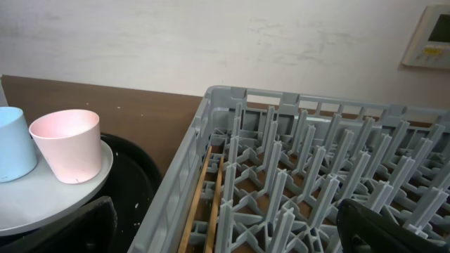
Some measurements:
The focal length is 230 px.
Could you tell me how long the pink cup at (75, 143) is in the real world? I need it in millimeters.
99 millimeters
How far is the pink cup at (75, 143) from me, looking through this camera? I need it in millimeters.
275 millimeters
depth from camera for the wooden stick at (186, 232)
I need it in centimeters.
24.8 centimeters
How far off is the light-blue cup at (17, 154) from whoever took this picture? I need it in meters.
0.305 meters
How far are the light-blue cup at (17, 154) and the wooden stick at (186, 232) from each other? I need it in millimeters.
256 millimeters
